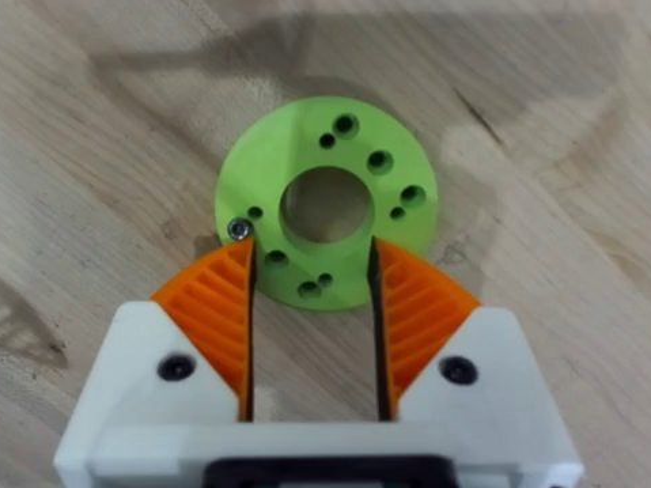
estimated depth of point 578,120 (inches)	8.3
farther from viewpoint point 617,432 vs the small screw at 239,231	point 617,432
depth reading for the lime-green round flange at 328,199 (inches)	8.4
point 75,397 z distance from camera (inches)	9.5
